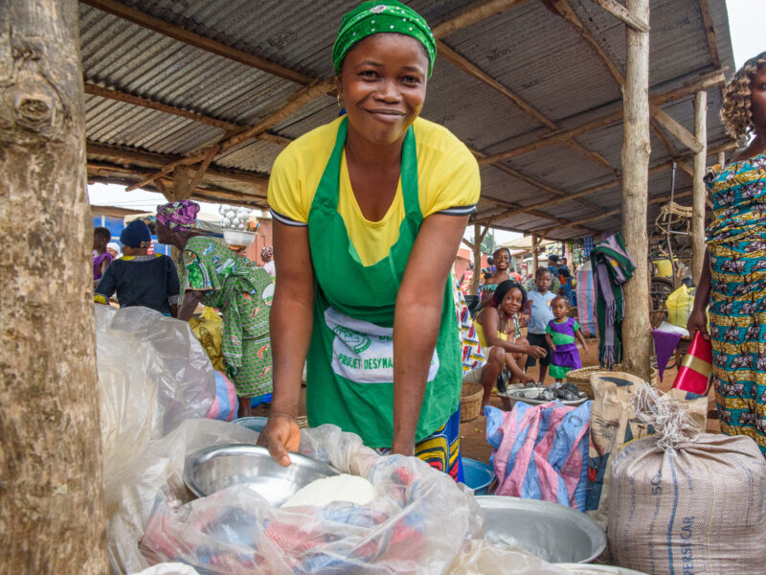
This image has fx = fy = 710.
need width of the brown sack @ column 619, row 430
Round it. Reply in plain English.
I'd say 0.4 m.
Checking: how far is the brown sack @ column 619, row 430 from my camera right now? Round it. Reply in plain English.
It's roughly 2.2 m from the lens.
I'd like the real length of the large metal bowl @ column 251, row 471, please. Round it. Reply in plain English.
It measures roughly 0.3 m.
